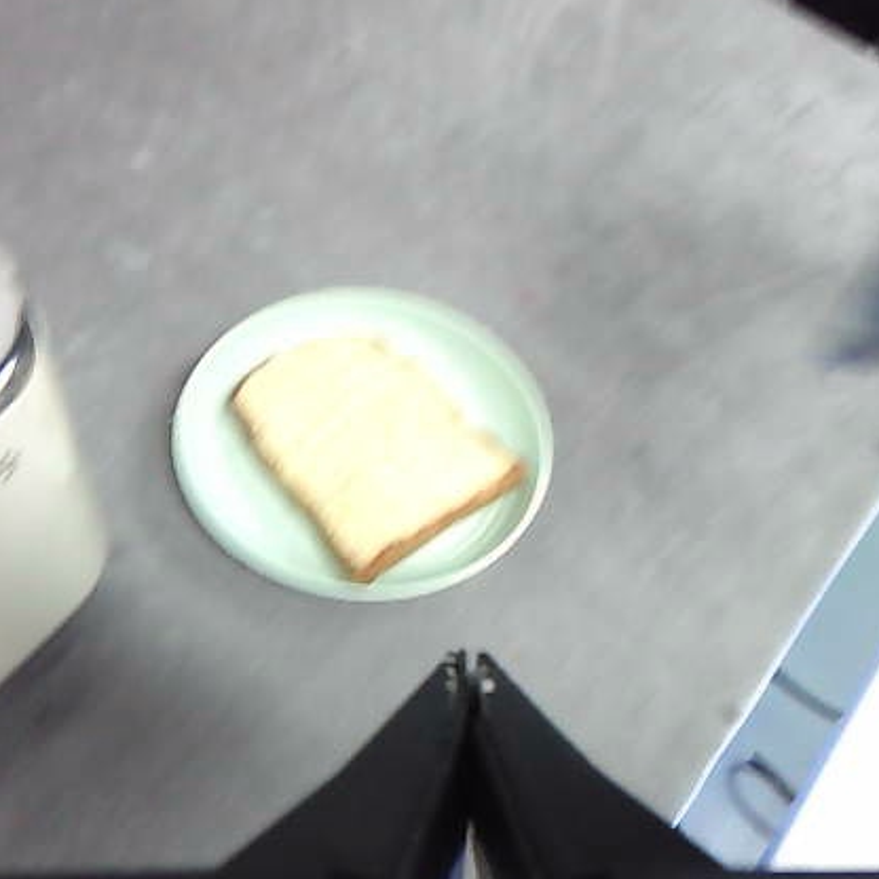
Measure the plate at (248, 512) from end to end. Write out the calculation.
True size ≈ 20.8 cm
Endpoints: (172, 444), (552, 444)
Apparent size = 552 − 172 = 380 px
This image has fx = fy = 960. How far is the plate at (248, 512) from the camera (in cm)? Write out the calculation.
Distance from the camera = focal length × true size ÷ apparent size = 960 × 20.8 ÷ 380 = 52.5 cm
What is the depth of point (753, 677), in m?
0.506
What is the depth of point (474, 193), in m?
0.664
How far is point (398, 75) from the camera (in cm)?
71.5
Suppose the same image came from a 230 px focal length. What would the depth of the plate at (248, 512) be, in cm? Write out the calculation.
Distance from the camera = focal length × true size ÷ apparent size = 230 × 20.8 ÷ 380 = 12.6 cm
